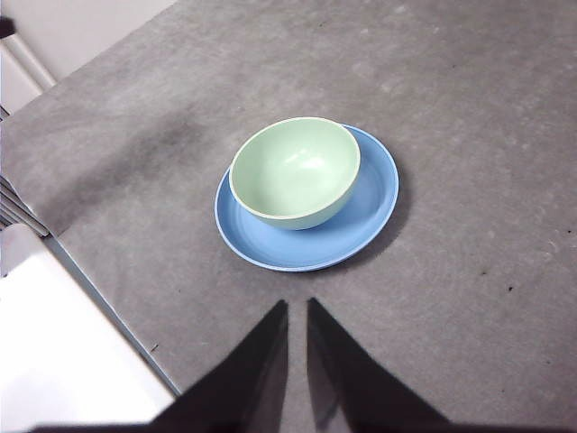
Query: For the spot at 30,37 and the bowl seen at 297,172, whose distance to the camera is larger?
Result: The spot at 30,37
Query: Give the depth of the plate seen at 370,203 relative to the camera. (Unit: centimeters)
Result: Around 42.6 centimeters
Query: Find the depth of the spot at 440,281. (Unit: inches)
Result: Around 14.5 inches
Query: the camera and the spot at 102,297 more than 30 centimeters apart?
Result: Yep
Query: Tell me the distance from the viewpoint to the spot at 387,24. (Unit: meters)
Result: Around 0.619 meters
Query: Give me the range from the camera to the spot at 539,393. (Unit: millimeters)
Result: Around 304 millimeters
